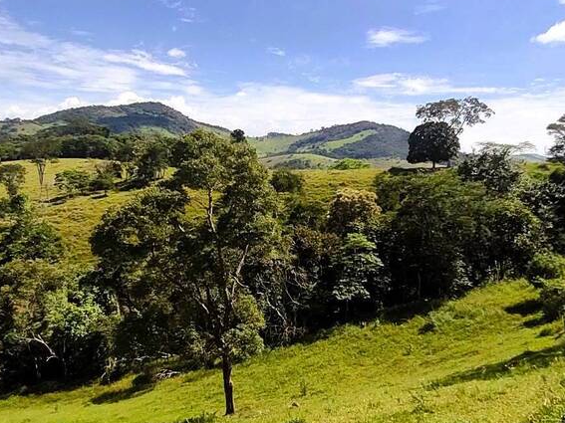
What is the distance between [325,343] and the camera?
4062cm

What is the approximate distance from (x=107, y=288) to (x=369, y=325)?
3025 cm

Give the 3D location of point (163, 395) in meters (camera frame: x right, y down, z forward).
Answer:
(-9.62, 14.98, 37.79)

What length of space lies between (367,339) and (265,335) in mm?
10226

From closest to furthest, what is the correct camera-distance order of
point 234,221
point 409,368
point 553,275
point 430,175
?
point 234,221, point 409,368, point 553,275, point 430,175

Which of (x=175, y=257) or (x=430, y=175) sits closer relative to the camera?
(x=175, y=257)

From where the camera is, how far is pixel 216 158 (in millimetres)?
23584

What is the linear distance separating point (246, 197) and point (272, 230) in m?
2.19

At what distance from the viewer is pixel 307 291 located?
4665cm

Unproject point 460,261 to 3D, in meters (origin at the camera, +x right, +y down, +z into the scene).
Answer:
(17.67, 4.94, 45.05)

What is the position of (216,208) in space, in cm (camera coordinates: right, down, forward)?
(-363, -17, 2557)

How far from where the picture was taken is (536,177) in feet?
237

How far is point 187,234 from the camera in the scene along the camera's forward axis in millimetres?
24814

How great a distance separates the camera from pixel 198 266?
24.5m

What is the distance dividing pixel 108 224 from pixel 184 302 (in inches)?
242

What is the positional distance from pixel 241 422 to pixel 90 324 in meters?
33.4

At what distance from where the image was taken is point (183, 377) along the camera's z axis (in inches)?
1605

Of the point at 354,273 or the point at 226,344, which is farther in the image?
the point at 354,273

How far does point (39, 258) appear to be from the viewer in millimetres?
66112

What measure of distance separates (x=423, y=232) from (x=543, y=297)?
12403 millimetres

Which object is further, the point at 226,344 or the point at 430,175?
the point at 430,175

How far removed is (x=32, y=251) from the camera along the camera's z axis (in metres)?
68.0

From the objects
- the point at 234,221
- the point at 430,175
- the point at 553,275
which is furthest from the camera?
the point at 430,175
